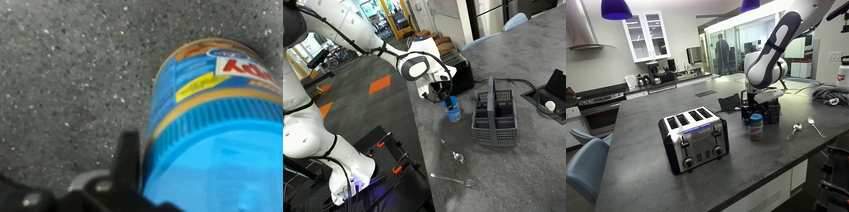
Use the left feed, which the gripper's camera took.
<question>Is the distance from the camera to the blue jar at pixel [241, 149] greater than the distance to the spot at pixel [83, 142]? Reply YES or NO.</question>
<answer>NO.</answer>
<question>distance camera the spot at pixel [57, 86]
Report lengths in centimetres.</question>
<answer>25.8</answer>
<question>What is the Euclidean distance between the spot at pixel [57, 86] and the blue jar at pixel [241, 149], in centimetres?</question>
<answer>15.7</answer>
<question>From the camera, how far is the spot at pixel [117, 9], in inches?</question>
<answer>9.4</answer>
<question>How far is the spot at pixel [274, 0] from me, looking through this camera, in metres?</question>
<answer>0.229</answer>
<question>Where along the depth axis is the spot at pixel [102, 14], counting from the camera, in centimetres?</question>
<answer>24.0</answer>
